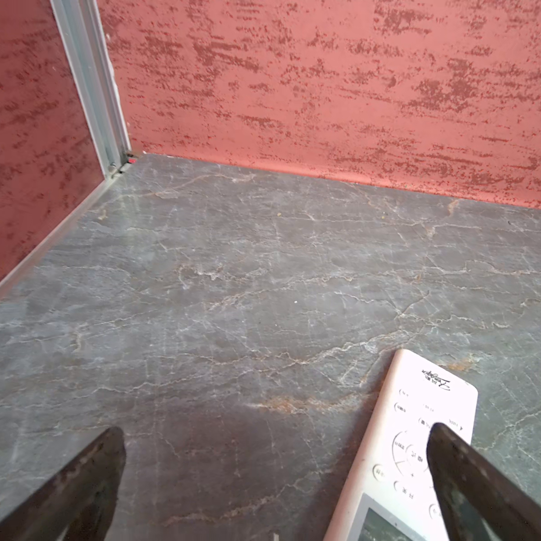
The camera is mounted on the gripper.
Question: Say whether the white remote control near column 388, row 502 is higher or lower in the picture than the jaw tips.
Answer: Lower.

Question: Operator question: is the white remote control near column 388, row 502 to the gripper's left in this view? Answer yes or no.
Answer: No.

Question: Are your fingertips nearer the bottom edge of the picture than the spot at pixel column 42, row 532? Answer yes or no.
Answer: No.

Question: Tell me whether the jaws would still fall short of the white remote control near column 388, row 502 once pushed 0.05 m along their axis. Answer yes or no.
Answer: No.

